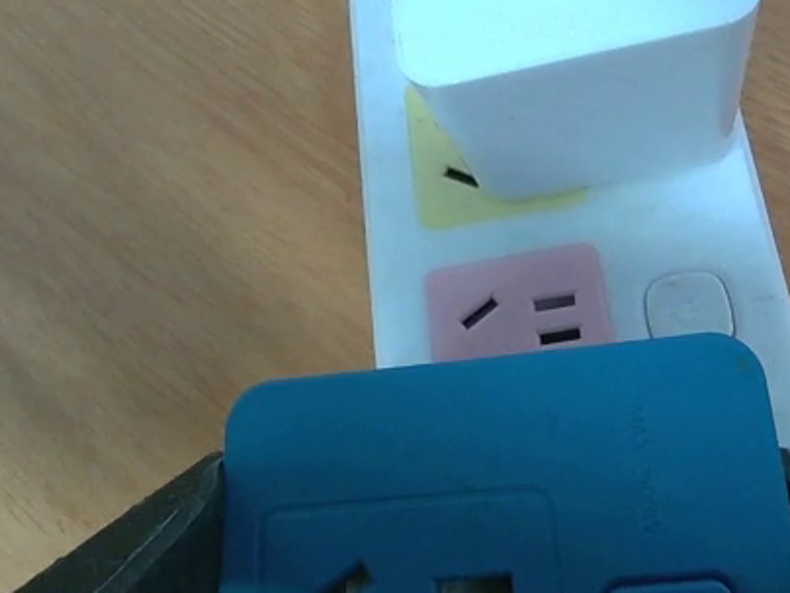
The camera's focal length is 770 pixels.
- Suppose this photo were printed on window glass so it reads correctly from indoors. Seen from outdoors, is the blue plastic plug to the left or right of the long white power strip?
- right
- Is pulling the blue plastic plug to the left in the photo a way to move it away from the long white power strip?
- yes
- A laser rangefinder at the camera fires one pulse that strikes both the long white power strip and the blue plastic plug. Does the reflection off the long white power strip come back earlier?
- no
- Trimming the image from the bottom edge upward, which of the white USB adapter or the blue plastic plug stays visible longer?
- the white USB adapter
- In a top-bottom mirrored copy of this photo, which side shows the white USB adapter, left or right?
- right
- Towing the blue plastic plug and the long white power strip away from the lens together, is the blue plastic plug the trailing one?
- yes
